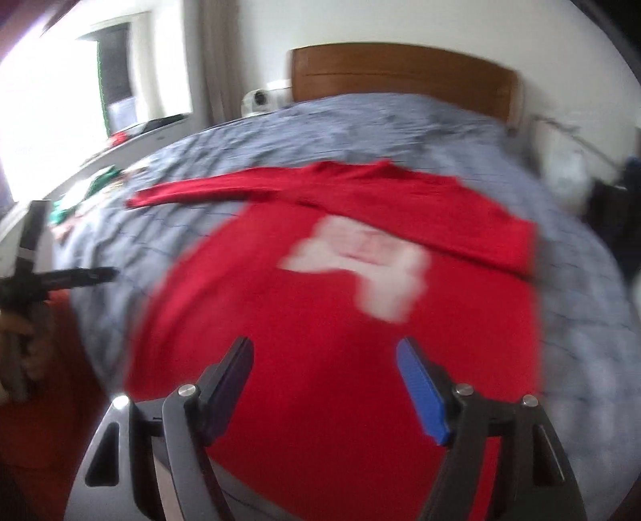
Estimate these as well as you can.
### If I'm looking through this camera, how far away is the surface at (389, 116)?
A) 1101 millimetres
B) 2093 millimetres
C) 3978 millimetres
A) 1101 millimetres

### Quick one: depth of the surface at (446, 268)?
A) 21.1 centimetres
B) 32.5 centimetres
A) 21.1 centimetres

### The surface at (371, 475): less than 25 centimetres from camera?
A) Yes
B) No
A) Yes

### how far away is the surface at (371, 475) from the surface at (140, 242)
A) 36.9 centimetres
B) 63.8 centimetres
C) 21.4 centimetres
A) 36.9 centimetres

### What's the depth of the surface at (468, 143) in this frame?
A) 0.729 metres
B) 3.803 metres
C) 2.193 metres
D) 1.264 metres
A) 0.729 metres

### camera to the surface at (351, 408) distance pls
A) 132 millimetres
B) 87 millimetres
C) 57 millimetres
A) 132 millimetres

